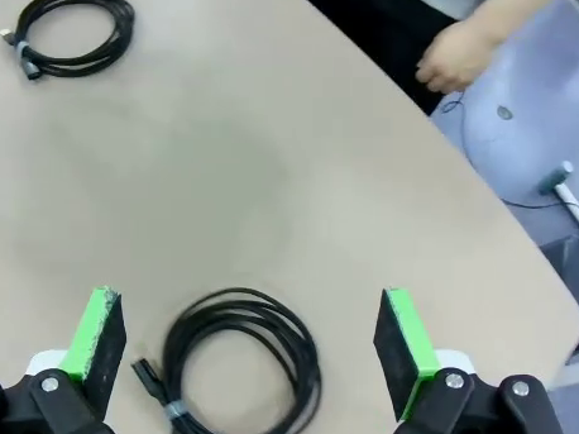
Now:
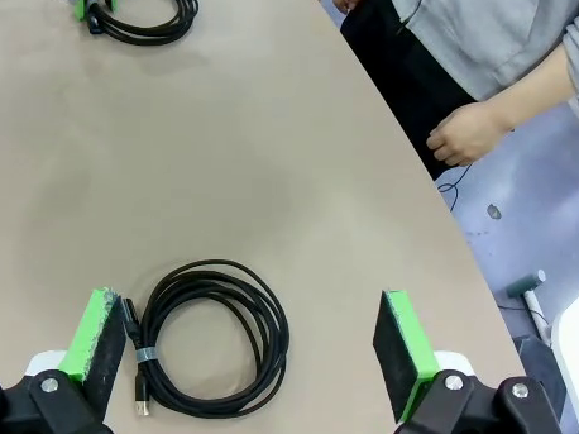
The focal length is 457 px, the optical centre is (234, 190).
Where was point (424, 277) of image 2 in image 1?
[448, 235]
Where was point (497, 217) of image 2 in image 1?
[509, 117]
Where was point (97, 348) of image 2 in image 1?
on the gripper
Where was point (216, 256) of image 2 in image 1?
[227, 285]
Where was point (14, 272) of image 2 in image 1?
[25, 358]
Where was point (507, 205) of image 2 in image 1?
[516, 102]
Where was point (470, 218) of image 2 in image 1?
[483, 121]
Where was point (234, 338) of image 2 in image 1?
[262, 363]
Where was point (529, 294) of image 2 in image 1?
[560, 187]
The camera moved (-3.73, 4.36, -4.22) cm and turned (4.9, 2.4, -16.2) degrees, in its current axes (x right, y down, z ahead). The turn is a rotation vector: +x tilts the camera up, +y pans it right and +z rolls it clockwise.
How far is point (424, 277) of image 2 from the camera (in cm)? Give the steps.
Match in image 1: (448, 235)
Lens distortion: too large to triangulate
Depth ≈ 48.8 cm
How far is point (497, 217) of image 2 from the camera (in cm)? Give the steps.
Match in image 1: (509, 117)
Lens distortion: too large to triangulate
Depth ≈ 179.4 cm
